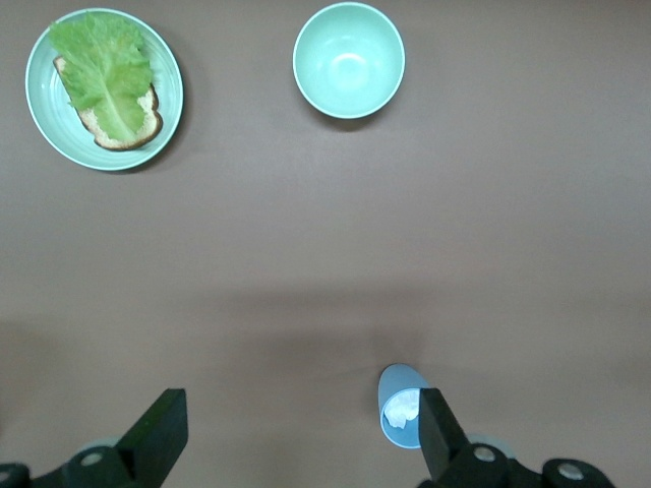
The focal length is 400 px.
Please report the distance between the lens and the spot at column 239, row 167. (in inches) 21.1 inches
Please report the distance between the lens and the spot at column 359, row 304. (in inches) 22.1 inches
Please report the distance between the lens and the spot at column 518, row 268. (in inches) 21.9 inches
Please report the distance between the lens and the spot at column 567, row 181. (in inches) 21.3 inches
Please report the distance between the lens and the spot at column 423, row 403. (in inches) 5.5 inches
